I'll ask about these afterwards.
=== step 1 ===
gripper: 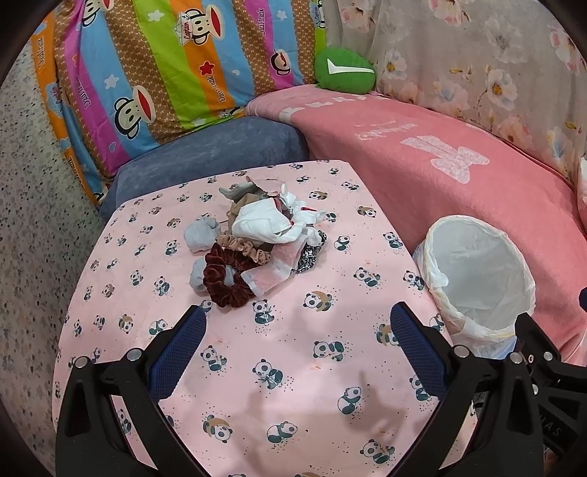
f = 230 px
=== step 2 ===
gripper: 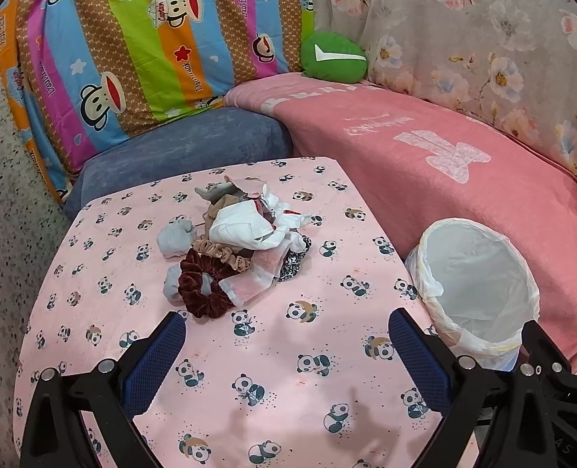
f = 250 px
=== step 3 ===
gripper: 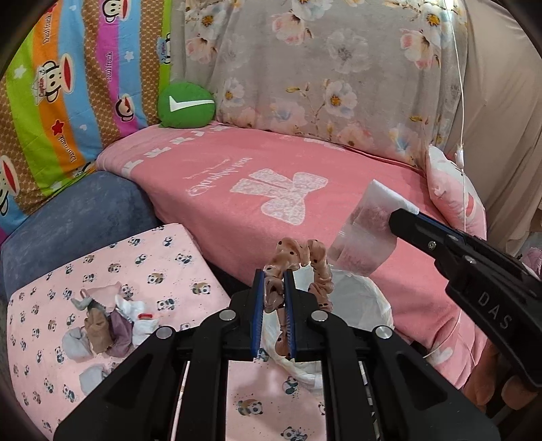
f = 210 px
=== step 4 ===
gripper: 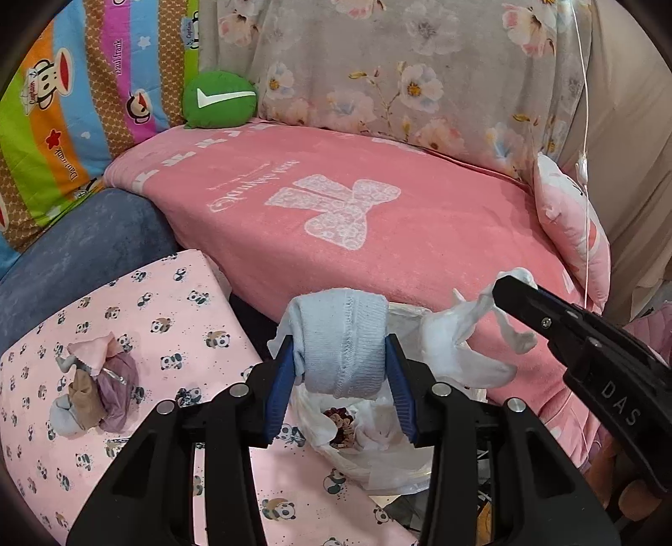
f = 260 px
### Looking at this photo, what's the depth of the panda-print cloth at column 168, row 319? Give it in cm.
It's about 32.0 cm away.

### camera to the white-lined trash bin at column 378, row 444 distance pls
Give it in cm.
It's 38.4 cm away.

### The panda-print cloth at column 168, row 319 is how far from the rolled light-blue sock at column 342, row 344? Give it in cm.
approx 33.4 cm

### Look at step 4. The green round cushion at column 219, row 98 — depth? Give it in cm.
83.2 cm.

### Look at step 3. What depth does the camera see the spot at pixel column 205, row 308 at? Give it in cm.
Roughly 32.7 cm from the viewpoint.

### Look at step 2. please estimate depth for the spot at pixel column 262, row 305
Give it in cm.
The depth is 29.4 cm.

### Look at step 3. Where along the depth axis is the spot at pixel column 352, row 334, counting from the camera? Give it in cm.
It's roughly 6.5 cm from the lens.

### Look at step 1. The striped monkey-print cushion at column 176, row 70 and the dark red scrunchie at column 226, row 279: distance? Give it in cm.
roughly 90.1 cm

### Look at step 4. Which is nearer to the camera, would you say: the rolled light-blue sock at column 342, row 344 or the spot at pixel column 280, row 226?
Pretty sure it's the rolled light-blue sock at column 342, row 344.

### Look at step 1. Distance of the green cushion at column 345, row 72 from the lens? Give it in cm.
I'd estimate 96.9 cm.

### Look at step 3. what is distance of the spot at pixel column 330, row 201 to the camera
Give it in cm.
The camera is 55.4 cm from the spot at pixel column 330, row 201.

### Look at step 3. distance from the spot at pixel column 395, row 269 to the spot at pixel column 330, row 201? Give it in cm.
The distance is about 25.2 cm.

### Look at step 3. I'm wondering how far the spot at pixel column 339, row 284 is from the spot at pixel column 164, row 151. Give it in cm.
79.3 cm or so.

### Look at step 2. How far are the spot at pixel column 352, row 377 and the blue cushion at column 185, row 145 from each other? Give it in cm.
~75.3 cm

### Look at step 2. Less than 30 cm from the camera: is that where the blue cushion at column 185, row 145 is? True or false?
false

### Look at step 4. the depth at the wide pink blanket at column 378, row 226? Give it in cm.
Looks like 46.2 cm.

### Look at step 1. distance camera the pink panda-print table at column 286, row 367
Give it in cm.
Its depth is about 22.5 cm.

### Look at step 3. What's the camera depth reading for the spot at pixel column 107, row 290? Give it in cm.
Depth: 23.7 cm.

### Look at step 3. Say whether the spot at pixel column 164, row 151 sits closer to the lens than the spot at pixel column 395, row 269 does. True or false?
false

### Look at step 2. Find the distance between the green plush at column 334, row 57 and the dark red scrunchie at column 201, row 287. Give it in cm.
Roughly 125.3 cm in a straight line.

